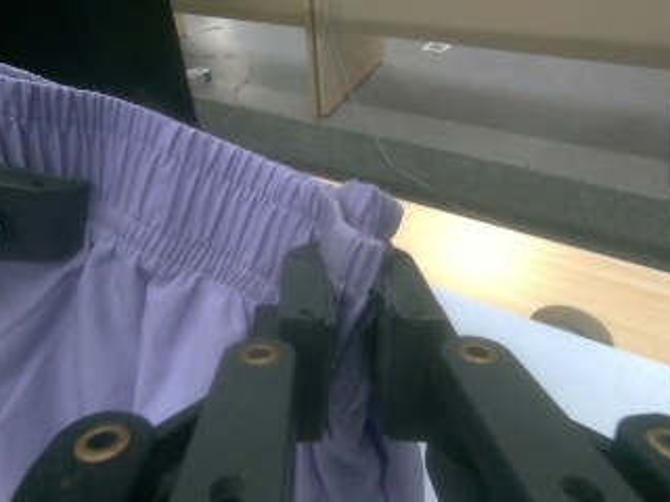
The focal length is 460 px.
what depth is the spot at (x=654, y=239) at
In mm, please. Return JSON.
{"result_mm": 1261}
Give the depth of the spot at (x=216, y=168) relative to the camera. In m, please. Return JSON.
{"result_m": 0.111}
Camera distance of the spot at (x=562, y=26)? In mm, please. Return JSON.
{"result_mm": 1267}
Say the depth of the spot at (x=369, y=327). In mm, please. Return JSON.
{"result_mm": 91}
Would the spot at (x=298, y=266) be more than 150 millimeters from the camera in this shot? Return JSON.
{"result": false}
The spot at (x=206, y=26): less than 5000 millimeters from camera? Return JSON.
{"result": true}
